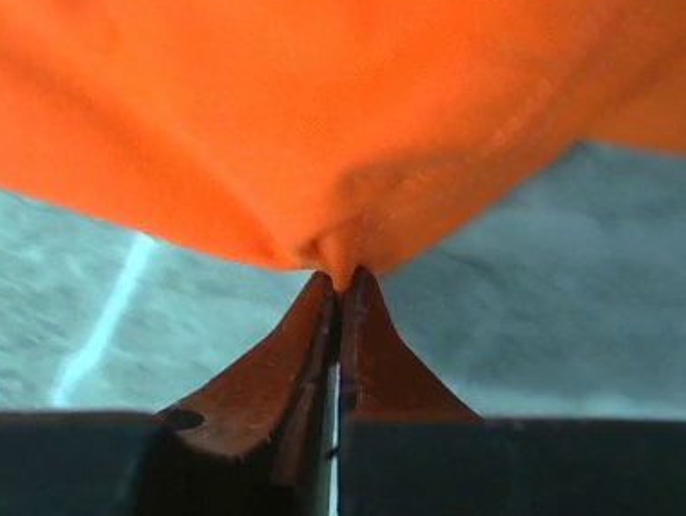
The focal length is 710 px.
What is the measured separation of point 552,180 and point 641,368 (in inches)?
1.98

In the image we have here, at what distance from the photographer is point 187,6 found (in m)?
0.130

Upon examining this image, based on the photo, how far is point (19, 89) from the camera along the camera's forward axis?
0.139 m

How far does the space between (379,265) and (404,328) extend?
19 millimetres

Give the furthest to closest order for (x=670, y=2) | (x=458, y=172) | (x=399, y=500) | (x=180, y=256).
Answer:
(x=180, y=256) > (x=458, y=172) > (x=670, y=2) > (x=399, y=500)

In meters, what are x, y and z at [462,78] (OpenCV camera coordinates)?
(0.021, -0.032, 0.125)

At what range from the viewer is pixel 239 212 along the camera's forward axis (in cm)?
14.7

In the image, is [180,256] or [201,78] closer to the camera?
[201,78]

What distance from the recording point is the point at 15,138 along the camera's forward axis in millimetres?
143

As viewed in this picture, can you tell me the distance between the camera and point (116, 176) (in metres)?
0.145

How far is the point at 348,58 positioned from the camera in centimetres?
13.1

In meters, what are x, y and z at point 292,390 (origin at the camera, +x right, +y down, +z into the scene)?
(-0.006, 0.016, 0.087)

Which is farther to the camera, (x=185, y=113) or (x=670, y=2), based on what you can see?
(x=185, y=113)

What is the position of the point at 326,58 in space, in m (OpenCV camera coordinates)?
(-0.003, -0.037, 0.131)

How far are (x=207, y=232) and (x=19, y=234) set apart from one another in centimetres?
4.4

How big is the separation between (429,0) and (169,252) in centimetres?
7.7

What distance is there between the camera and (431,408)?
0.266 ft

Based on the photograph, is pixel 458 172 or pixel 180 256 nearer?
pixel 458 172

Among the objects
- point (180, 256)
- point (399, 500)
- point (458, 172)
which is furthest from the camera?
point (180, 256)

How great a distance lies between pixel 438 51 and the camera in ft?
0.412

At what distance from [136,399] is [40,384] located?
0.024m

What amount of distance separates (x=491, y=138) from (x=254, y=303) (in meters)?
0.065

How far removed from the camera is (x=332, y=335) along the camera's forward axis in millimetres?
111
